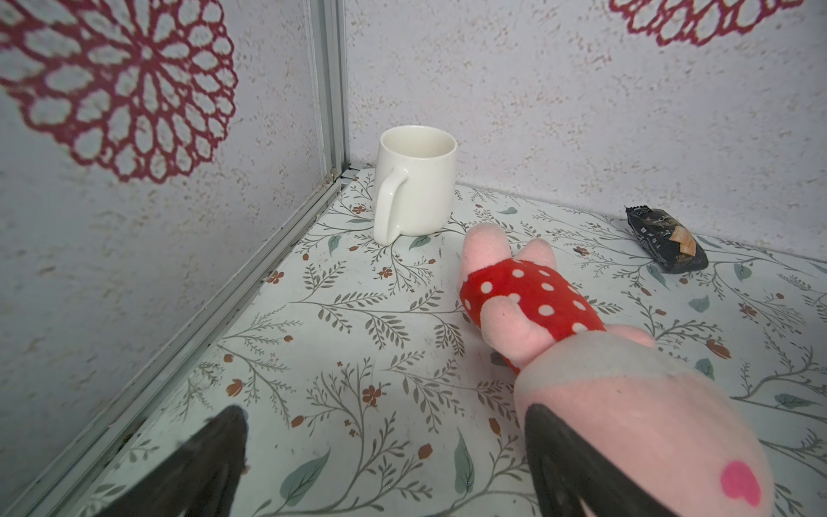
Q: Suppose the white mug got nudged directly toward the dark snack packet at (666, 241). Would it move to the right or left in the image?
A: right
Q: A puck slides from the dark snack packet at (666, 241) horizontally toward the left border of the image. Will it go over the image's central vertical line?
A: yes
